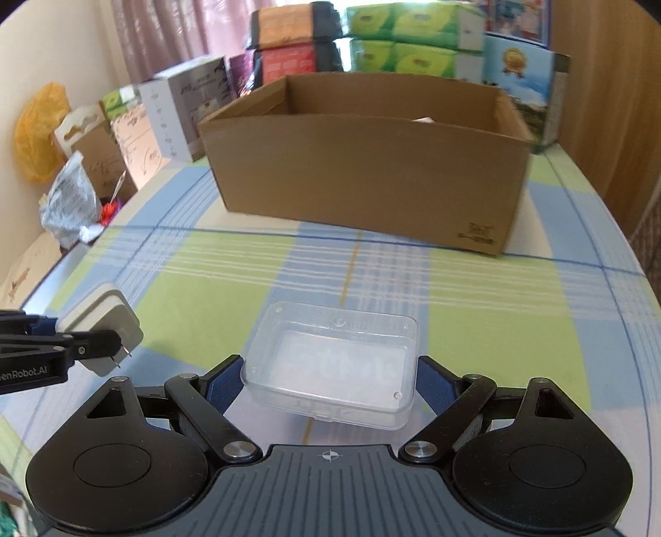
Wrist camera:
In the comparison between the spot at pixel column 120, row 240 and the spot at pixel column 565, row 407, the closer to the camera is the spot at pixel column 565, row 407.
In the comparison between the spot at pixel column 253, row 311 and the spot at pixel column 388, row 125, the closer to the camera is the spot at pixel column 388, row 125.
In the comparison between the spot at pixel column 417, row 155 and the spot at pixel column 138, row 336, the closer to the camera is the spot at pixel column 138, row 336.
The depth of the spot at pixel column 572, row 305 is 23.0 centimetres.
